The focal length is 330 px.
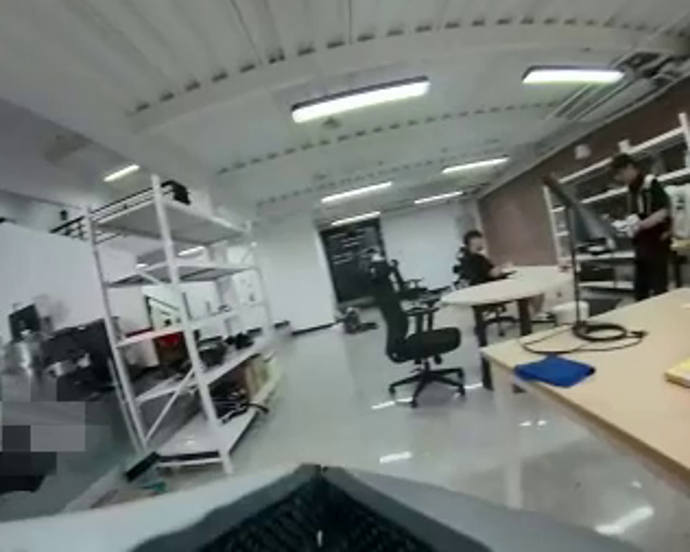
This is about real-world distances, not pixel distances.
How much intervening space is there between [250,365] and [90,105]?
249.6 cm

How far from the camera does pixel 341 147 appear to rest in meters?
4.42

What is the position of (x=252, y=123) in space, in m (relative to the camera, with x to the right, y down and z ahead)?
(-0.937, -1.599, 3.225)

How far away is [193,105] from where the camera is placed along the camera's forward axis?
2.38 metres

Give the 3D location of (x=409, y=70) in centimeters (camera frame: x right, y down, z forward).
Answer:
(63.5, -197.5, 295.1)

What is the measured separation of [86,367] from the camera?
135.75 inches

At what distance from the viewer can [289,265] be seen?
6.01 m

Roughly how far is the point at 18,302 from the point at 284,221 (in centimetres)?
537.5

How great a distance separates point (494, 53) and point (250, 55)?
2279 millimetres

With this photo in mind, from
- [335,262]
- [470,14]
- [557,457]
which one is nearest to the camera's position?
[557,457]

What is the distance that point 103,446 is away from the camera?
1.87 metres

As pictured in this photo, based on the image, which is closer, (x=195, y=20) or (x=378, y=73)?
(x=195, y=20)

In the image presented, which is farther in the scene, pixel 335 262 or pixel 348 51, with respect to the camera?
pixel 335 262

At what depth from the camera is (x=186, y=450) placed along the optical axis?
1918mm

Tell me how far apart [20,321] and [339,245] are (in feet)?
20.05

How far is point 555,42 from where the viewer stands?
2.36m

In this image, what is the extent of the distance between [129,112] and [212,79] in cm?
77.1

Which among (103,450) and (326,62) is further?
(326,62)

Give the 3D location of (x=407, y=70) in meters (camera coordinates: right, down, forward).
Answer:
(0.612, -1.968, 2.941)

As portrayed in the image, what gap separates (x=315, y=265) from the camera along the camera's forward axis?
19.791 feet

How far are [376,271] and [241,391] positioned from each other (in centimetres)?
151.0

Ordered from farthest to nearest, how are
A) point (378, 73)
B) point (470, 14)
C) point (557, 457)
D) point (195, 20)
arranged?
point (378, 73)
point (470, 14)
point (195, 20)
point (557, 457)

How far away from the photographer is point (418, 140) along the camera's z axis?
15.524 feet
